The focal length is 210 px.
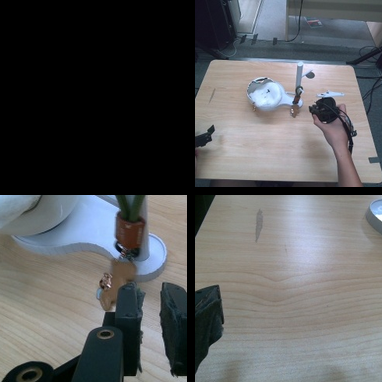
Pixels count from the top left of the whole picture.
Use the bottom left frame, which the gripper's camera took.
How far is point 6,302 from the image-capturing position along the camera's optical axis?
266 millimetres

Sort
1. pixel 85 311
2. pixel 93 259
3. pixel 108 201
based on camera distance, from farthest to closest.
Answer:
1. pixel 93 259
2. pixel 85 311
3. pixel 108 201

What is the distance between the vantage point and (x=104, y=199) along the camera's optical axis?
0.593 feet

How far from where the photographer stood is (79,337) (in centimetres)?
22.5

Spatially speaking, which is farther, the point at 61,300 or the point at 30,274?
the point at 30,274

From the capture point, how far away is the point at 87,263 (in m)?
0.263

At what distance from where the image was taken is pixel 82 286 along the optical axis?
250mm

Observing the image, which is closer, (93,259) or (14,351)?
(14,351)

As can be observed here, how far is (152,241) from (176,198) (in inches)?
3.54

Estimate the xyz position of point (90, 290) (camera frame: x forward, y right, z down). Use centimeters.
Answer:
(24.5, -0.3, 0.3)

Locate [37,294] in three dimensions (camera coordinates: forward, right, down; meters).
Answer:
(0.260, -0.062, 0.007)

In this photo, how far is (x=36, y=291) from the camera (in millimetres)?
262

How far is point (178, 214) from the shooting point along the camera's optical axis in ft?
0.862

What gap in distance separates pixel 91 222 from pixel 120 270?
8.5 centimetres

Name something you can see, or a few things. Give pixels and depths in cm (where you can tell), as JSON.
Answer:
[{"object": "brown bead", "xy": [130, 230], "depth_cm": 18.0}, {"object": "green cord", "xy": [139, 199]}, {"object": "small tan charm", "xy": [114, 286]}]

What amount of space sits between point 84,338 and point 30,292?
0.288ft

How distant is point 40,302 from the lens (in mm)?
254

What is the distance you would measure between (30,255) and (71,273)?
2.50 inches
